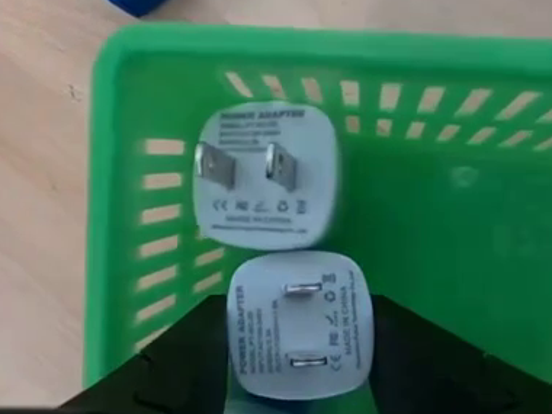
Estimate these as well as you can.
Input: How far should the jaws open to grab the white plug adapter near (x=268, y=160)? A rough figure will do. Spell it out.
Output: Three centimetres.
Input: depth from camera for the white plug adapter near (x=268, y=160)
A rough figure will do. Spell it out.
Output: Eight centimetres.
